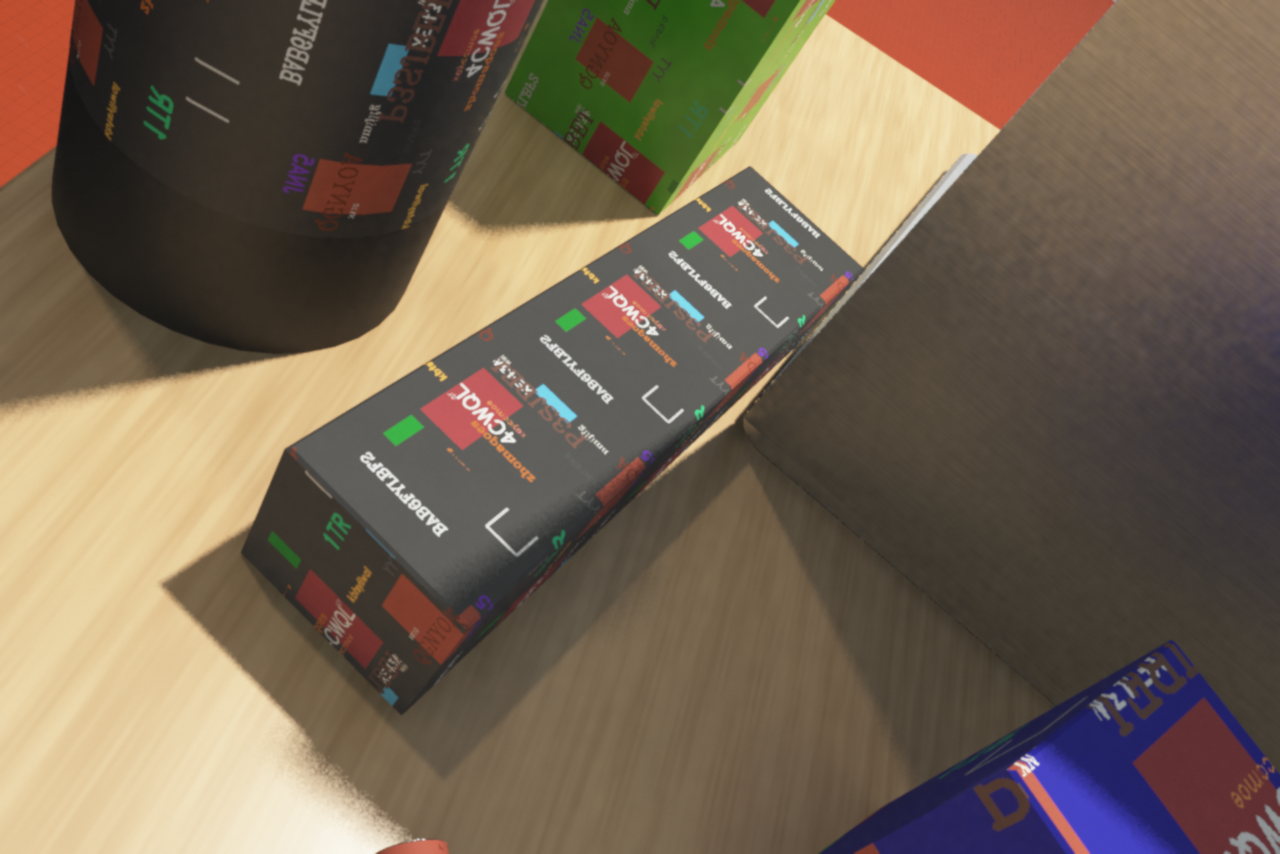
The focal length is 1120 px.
Could you estimate how far the box at pixel (535, 433) is from the camera? In inches, please. Roughly is fine. Use a full sentence. The box at pixel (535, 433) sits 9 in from the camera.
Tell me how far into the scene point (686, 321) sits, measured from the camera. In inches, please. Roughly is fine. Use a full sentence. In this image, the depth of point (686, 321) is roughly 11 in.
In this picture, how far from the camera is point (214, 266)? In inches, please. Roughly is fine. Use a full sentence. Relative to the camera, point (214, 266) sits at a depth of 9 in.
